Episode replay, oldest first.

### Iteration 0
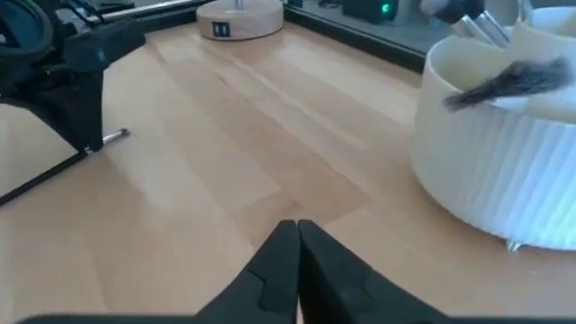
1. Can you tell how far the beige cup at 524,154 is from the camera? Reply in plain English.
From where the picture was taken, the beige cup at 524,154 is about 16.5 centimetres away.
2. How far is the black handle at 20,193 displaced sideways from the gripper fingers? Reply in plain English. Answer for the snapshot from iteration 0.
Compared with the fingertips, the black handle at 20,193 sits off to the side by 17.1 centimetres left.

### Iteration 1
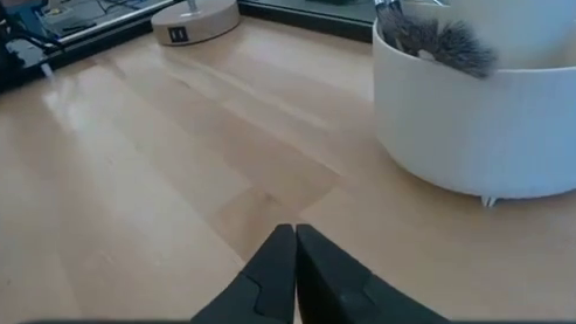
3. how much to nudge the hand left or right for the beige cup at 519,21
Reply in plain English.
Laterally, the beige cup at 519,21 lies away from the gripper tips by 9.9 centimetres right.
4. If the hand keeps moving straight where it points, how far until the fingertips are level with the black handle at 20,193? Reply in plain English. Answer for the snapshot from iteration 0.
The gripper's remaining advance to be level with the black handle at 20,193 is 13.4 centimetres.
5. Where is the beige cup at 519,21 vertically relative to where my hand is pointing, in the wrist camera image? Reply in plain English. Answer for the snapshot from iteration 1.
Viewed through the wrist-mounted camera, the beige cup at 519,21 is displaced vertically from the gripper's boresight by 6.2 centimetres up.
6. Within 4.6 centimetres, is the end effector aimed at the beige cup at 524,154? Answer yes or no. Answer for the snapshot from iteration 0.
no
